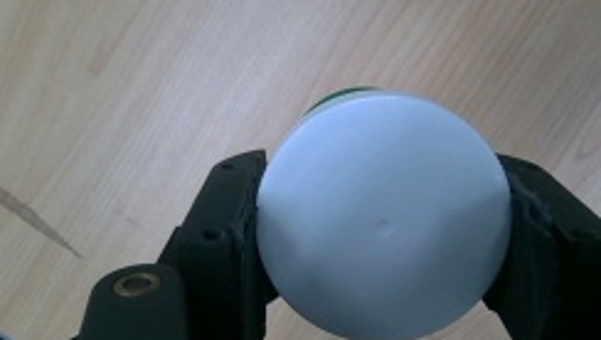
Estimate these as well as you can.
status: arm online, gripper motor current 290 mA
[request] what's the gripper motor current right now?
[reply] 290 mA
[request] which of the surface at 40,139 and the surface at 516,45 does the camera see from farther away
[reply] The surface at 40,139 is the farther one.
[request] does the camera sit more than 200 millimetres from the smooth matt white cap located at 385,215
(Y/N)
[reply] N
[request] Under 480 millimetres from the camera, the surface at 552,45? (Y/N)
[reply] Y
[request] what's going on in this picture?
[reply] a black gripper is holding a round object with a pale, smooth top above a light wood-grain surface.
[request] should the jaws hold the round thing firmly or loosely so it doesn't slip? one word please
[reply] firmly
